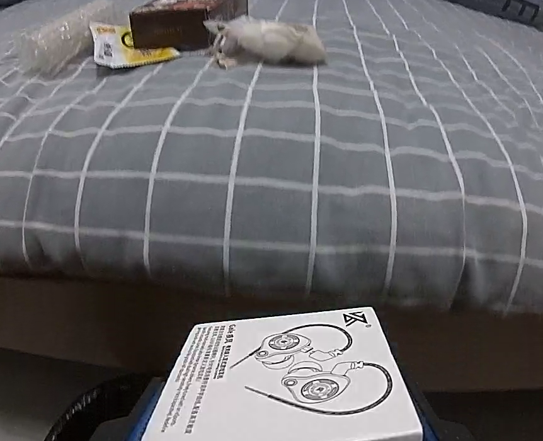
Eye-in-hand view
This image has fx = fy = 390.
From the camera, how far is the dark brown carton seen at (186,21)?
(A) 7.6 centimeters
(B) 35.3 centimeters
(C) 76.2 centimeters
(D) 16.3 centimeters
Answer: B
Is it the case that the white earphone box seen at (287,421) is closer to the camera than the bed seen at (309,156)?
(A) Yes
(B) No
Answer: A
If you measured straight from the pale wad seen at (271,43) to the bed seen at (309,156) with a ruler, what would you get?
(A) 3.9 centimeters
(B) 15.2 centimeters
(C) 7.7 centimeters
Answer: B
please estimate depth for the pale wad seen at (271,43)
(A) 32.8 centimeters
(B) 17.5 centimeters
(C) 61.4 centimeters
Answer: A
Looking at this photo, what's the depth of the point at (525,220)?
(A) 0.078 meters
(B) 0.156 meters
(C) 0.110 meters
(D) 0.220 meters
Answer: D
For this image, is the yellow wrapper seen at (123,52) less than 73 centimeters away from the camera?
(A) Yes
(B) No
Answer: A
